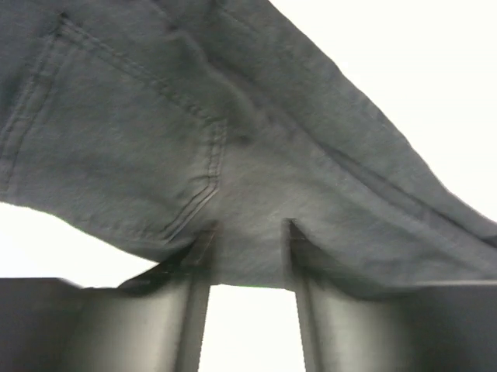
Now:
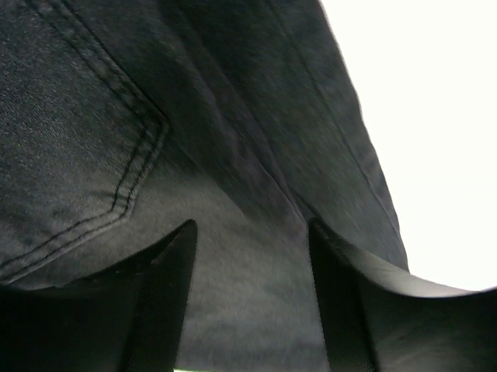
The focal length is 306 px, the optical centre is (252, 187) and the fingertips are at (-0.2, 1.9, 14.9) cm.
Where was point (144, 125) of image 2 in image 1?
[213, 124]
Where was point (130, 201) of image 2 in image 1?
[217, 177]
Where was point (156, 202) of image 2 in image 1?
[232, 173]
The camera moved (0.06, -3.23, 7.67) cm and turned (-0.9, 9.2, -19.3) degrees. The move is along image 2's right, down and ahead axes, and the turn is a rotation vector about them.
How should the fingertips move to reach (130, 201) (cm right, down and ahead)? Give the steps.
In image 1: (217, 177)
Lens distortion: small
Corrected for the turn = (217, 177) rotated by (0.9, -9.2, 19.3) degrees = (173, 152)
Parallax in y = 152 − 201 = -49 px
Pixels from centre = 152 − 187 = -35 px
Depth = (focal length × move down − pixels from centre × move ahead) / parallax = (306 × (-3.23) − (-35) × 7.67) / (-49) = (-988.38 − (-268.45)) / (-49) = -719.93 / (-49) = 14.7 cm
Right of the camera = (x − centre x) × depth / focal length = (130 − 252) × 14.7 / 306 = -5.9 cm
Down from the camera = (y − centre y) × depth / focal length = (201 − 187) × 14.7 / 306 = 0.7 cm
From the fingertips = (right, down, depth) − fingertips = (-5.9, 0.7, 14.7) − (-0.2, 1.9, 14.9) = (-5.7, -1.2, -0.2) cm
Between the fingers? no
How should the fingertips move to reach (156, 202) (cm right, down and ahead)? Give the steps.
In image 1: (232, 173)
Lens distortion: small
Corrected for the turn = (232, 173) rotated by (0.9, -9.2, 19.3) degrees = (189, 154)
Parallax in y = 154 − 202 = -48 px
Pixels from centre = 154 − 187 = -33 px
Depth = (focal length × move down − pixels from centre × move ahead) / parallax = (306 × (-3.23) − (-33) × 7.67) / (-48) = (-988.38 − (-253.11)) / (-48) = -735.27 / (-48) = 15.3 cm
Right of the camera = (x − centre x) × depth / focal length = (156 − 252) × 15.3 / 306 = -4.8 cm
Down from the camera = (y − centre y) × depth / focal length = (202 − 187) × 15.3 / 306 = 0.8 cm
From the fingertips = (right, down, depth) − fingertips = (-4.8, 0.8, 15.3) − (-0.2, 1.9, 14.9) = (-4.6, -1.1, 0.4) cm
Between the fingers? maybe
